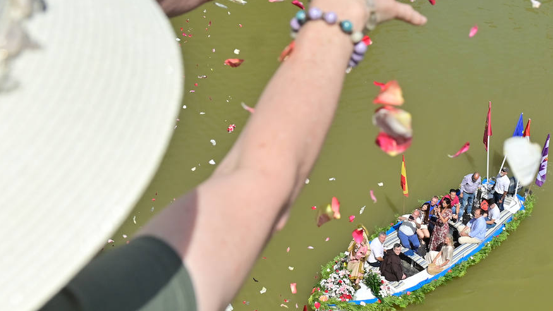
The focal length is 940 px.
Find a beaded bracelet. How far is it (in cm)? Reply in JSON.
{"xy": [330, 21], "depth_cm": 85.6}
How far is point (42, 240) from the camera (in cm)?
65.5
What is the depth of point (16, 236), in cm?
65.2
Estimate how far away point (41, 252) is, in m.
0.653
